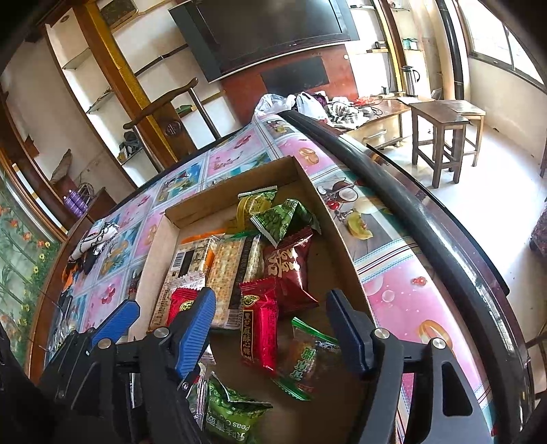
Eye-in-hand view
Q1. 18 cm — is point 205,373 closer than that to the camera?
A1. yep

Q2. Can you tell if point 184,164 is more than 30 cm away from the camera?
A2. yep

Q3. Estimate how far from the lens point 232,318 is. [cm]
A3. 14.9 cm

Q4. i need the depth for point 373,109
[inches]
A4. 48.7 in

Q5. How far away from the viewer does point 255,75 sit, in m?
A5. 1.181 m

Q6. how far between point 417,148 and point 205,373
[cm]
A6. 165.0 cm

